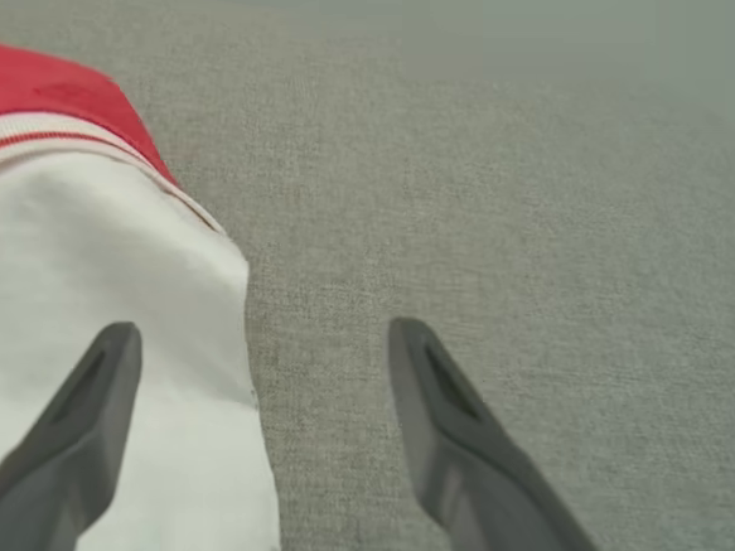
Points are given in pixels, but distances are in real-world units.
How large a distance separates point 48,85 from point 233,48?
0.159 meters

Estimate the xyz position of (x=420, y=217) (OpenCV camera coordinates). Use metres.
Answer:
(0.019, -0.021, 0.240)

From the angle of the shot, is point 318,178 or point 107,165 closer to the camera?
point 107,165

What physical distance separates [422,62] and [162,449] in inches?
10.51

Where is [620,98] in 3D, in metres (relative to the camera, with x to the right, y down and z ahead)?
(0.138, -0.098, 0.381)

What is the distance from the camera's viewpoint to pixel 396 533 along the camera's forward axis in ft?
0.500

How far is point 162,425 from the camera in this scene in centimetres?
14.5

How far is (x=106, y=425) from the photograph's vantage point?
0.261 ft

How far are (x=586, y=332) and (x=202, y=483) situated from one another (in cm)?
14.0

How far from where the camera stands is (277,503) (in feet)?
0.466

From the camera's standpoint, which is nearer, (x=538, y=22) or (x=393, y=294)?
(x=393, y=294)

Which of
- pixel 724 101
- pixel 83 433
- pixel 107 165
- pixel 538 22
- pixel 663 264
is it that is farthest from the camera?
pixel 724 101

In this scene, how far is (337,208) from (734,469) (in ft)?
0.475

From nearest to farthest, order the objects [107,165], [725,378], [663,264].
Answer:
[107,165]
[725,378]
[663,264]

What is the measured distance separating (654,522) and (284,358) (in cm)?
10.7

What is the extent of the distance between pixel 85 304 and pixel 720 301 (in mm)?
230

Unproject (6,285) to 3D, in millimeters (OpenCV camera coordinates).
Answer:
(-85, 2, 134)

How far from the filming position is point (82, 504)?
0.243ft

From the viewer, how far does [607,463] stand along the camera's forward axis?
187 millimetres

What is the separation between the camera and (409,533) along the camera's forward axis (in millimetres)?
153

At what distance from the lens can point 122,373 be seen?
89 millimetres

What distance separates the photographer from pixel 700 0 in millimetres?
718

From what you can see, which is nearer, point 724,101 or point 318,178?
point 318,178
